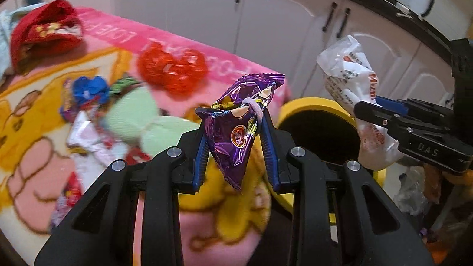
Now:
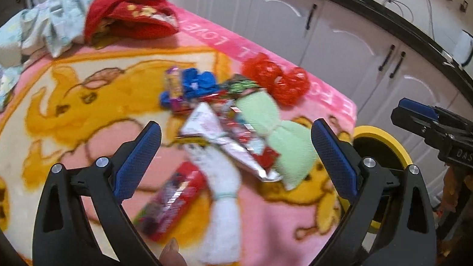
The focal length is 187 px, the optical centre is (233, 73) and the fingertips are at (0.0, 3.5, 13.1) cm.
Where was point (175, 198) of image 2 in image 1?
[64, 205]
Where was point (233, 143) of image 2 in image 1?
[101, 150]
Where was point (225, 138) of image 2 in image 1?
[97, 145]
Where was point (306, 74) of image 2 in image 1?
[202, 56]
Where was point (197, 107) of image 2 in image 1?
[77, 117]
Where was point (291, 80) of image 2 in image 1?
[181, 66]
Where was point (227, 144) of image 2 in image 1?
[98, 151]
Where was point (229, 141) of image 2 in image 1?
[99, 148]
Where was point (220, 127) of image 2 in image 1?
[96, 134]
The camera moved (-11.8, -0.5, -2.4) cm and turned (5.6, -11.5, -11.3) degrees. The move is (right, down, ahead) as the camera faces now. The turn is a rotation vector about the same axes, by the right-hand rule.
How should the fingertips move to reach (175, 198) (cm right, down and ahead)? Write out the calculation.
Match in image 1: (64, 205)
Lens distortion: too large to triangulate
Depth by eye ≈ 13.4 cm
Right of the camera ≈ -5.3 cm
Down from the camera ≈ 11.3 cm
Offset = (right, down, depth) - fingertips = (-5.3, 11.3, 13.4) - (0.0, 3.5, 13.1) = (-5.3, 7.8, 0.3) cm
Between the fingers? no
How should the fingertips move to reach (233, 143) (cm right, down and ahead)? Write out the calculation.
Match in image 1: (101, 150)
Lens distortion: too large to triangulate
Depth by eye ≈ 18.7 cm
Right of the camera ≈ 0.0 cm
Down from the camera ≈ 7.4 cm
Offset = (right, down, depth) - fingertips = (0.0, 7.4, 18.7) - (0.0, 3.5, 13.1) = (0.0, 3.9, 5.6) cm
Between the fingers? no
